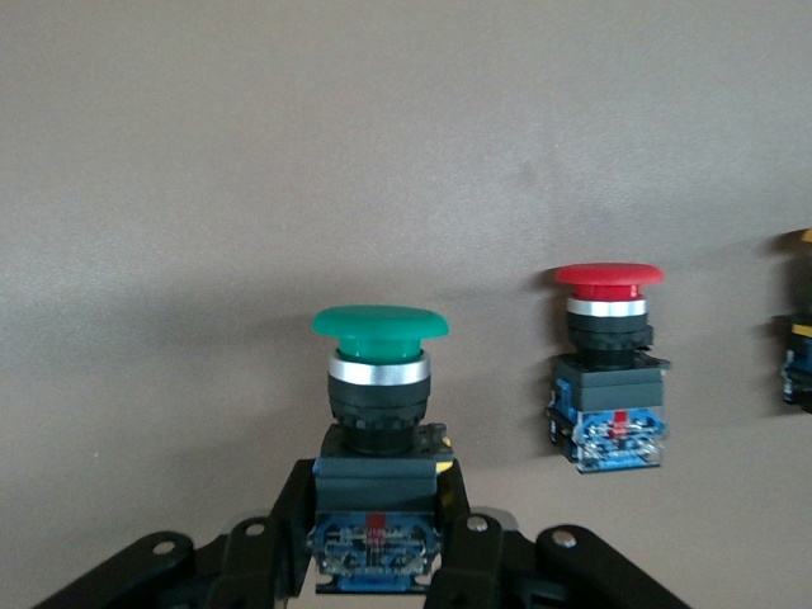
If a cursor that belongs on the green-capped button @ (x=373, y=333) sat on the red-capped button @ (x=613, y=282) instead, which way would it be off, left or right?
=> right
If the arm carries something sideways from the green-capped button @ (x=373, y=333) to the red-capped button @ (x=613, y=282), which direction does it move across the picture, left or right?
=> right
